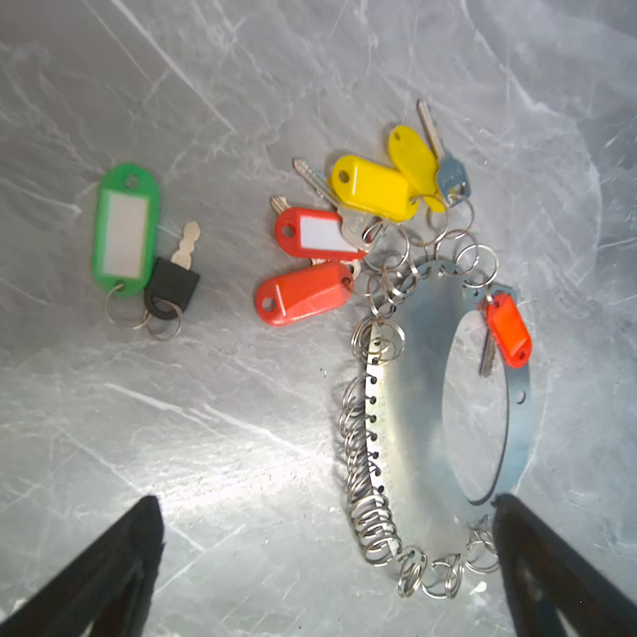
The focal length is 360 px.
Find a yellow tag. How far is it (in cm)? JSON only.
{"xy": [372, 189], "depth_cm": 17.4}
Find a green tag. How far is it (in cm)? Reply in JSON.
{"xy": [128, 189], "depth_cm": 14.2}
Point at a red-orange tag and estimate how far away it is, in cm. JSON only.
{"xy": [507, 326], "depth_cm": 21.3}
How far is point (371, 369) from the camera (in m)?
0.188
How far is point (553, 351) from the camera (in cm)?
23.6
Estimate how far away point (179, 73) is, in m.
0.147
